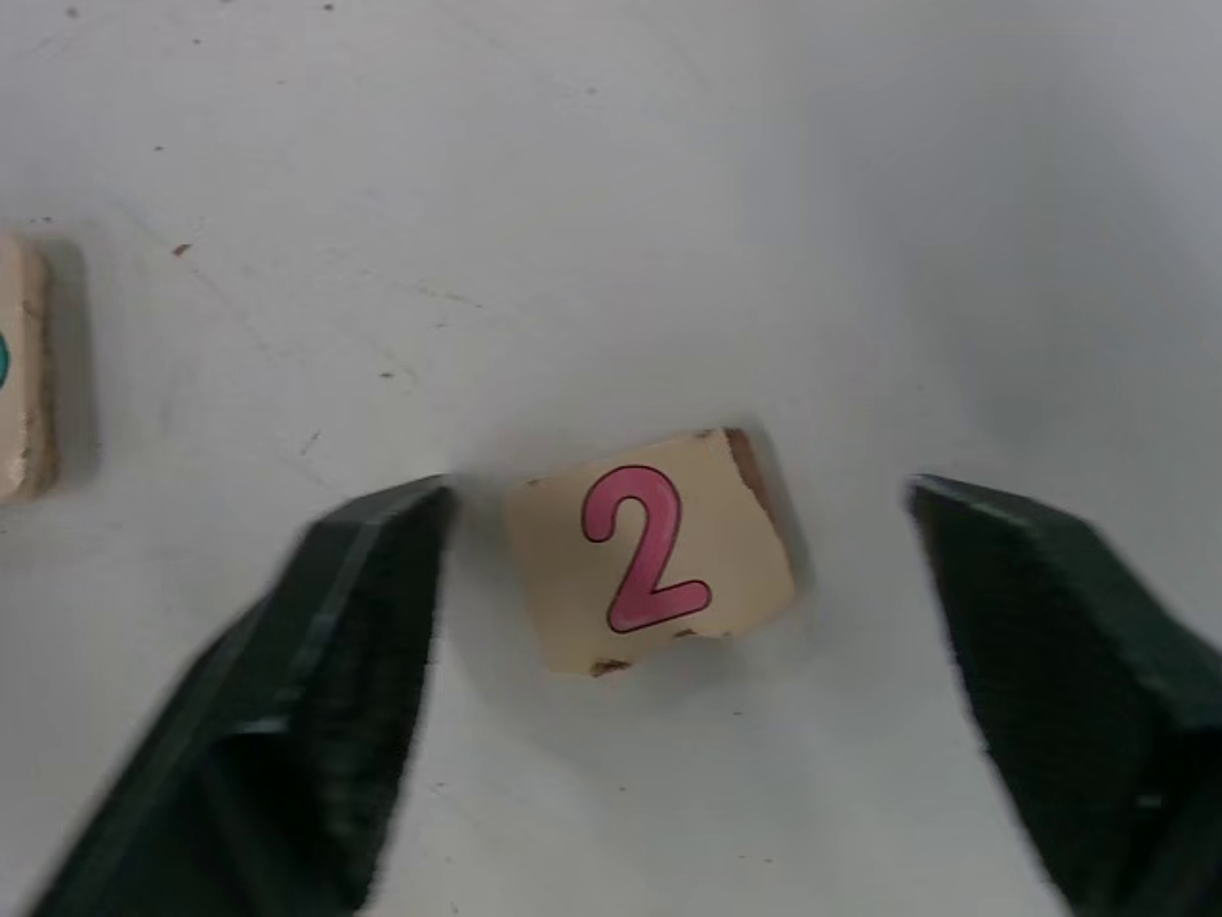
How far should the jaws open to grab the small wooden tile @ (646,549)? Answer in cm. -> 3.5
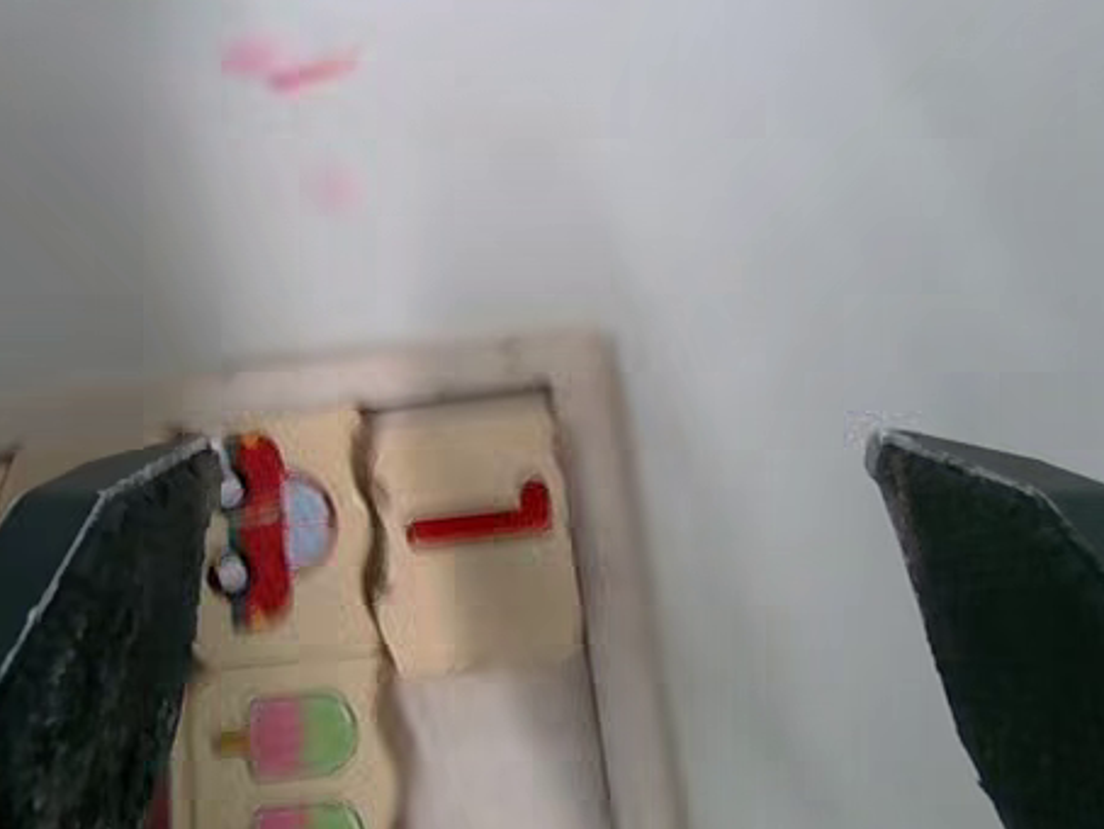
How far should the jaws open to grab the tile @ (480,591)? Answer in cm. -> 2.6
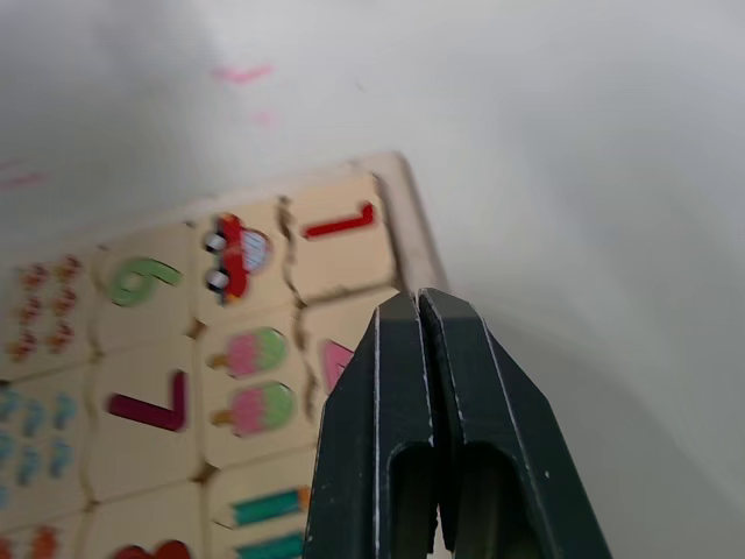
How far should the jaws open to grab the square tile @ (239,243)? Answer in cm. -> 2.5
